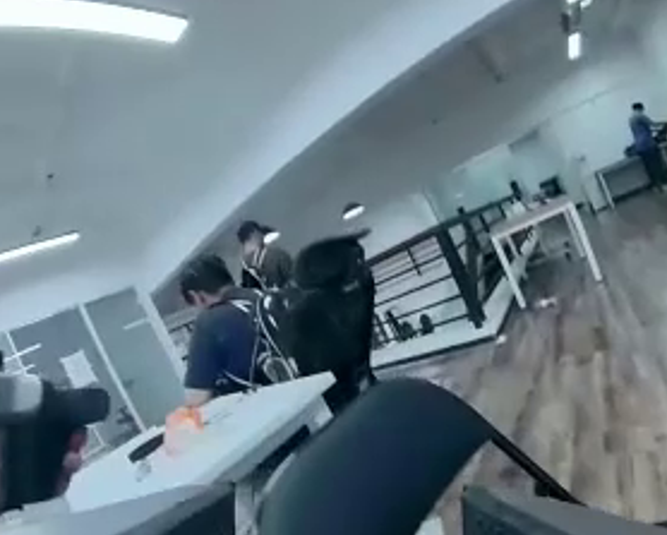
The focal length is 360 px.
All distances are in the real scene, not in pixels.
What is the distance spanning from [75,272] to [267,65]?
3871mm

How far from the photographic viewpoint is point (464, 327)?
3042mm

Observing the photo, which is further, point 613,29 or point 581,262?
point 613,29

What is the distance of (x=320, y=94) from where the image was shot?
3023 mm

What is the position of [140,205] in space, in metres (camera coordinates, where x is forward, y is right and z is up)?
(5.025, -2.837, 0.957)

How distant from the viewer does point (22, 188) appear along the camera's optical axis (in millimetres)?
3619

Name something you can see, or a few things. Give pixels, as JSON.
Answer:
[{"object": "backrest", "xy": [363, 514]}]

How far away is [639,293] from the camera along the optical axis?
2.029m

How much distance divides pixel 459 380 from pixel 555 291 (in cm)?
153.7

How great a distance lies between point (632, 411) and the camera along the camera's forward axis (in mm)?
1106

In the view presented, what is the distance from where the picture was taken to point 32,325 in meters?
3.975

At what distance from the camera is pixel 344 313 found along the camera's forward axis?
1209 mm

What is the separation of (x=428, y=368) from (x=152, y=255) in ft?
14.246

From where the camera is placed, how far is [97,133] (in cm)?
362.9

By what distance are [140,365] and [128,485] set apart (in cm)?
493.3

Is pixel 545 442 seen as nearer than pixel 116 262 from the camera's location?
Yes

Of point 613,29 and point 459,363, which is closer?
point 459,363

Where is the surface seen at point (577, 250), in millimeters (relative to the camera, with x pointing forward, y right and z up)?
(3986, 3011, 264)
